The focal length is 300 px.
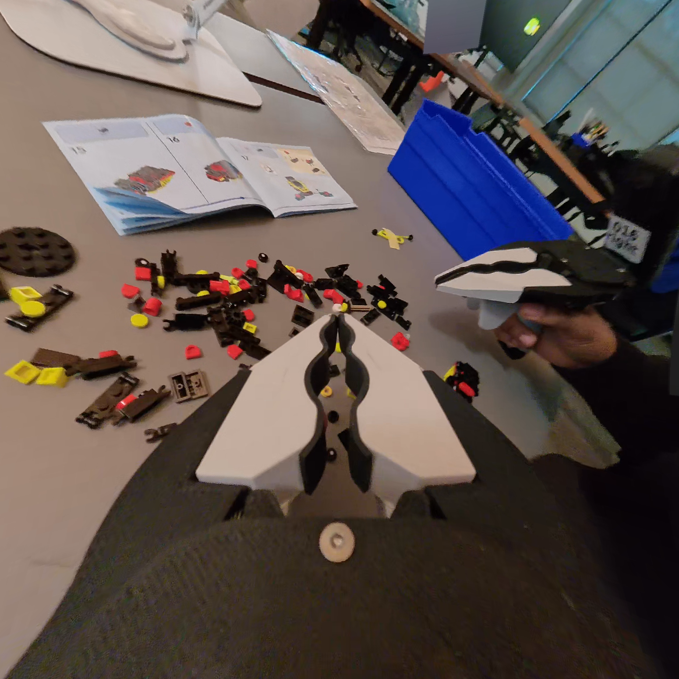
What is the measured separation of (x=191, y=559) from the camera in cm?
4.8

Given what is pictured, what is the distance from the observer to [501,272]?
0.249 m

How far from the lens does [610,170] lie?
4.172ft

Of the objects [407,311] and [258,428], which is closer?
[258,428]

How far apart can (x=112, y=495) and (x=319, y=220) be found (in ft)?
0.921

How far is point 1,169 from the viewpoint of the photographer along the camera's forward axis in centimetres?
17.6

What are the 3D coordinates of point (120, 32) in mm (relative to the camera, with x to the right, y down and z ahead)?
(-211, -296, 288)

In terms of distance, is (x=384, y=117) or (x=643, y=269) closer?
(x=643, y=269)

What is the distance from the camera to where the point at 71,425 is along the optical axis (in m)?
0.134

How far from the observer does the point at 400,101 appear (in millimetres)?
2756

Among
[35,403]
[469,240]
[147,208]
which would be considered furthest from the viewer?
[469,240]

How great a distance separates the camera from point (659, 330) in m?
1.893

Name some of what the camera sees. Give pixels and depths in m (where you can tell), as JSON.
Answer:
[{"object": "black round plate", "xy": [31, 251], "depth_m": 0.158}, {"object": "clear plastic sheet", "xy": [344, 94]}]

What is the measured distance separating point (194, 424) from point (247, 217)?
9.05 inches

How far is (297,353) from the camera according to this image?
10.2cm

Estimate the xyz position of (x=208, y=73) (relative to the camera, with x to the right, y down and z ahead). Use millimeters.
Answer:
(-150, -307, 344)

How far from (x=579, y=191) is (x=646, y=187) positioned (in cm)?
151.9

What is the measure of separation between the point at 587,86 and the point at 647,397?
739.8 centimetres
